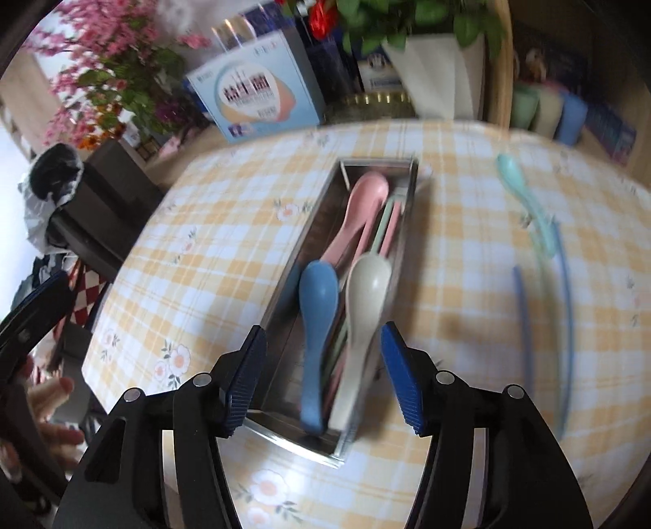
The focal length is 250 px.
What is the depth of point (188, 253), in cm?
34.0
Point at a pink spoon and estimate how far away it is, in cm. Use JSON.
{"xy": [369, 193], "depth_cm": 26.5}
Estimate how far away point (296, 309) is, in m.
0.227
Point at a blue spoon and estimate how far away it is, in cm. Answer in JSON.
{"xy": [320, 283], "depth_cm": 21.9}
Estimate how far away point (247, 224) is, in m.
0.328
